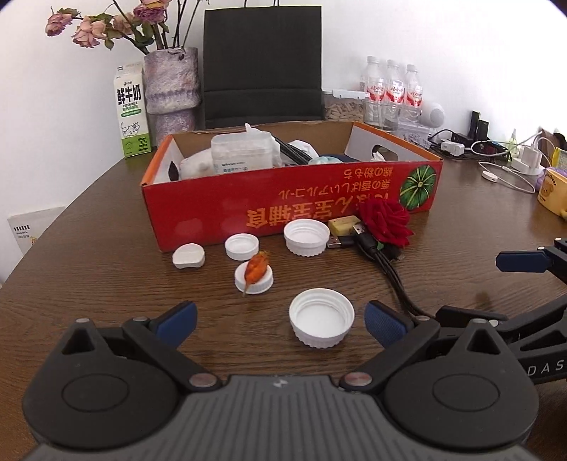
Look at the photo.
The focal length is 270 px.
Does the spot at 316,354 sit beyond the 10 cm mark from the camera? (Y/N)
Y
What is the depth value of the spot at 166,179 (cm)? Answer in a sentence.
The image puts the spot at 166,179 at a depth of 26.4 cm.
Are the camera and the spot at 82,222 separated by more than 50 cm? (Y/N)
N
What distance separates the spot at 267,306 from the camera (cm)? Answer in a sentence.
Seen from the camera, the spot at 267,306 lies at a depth of 18.8 cm.
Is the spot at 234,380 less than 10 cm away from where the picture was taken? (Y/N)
Y
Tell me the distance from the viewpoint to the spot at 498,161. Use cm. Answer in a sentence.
The spot at 498,161 sits 59.8 cm from the camera.
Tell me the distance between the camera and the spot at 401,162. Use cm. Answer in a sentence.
In camera coordinates, the spot at 401,162 has a depth of 25.0 cm.
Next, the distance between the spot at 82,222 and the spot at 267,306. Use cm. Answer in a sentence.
The estimated distance from the spot at 267,306 to the spot at 82,222 is 30.5 cm.
